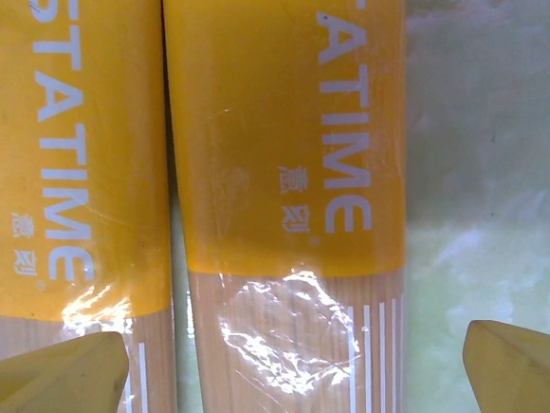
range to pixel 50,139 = 0.121 metres
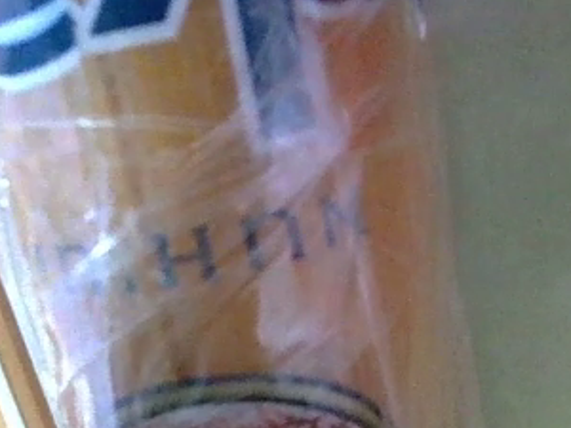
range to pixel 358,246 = 0.054 metres
